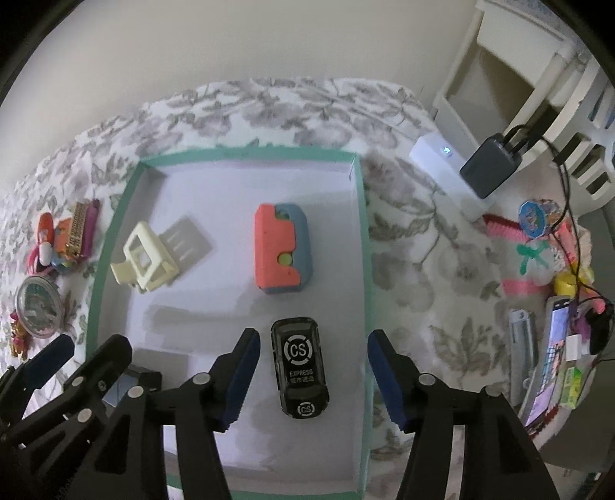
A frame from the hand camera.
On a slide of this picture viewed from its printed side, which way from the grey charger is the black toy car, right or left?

left

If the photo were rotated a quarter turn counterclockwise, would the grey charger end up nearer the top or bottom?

top

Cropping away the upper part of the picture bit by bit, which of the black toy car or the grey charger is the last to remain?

the black toy car

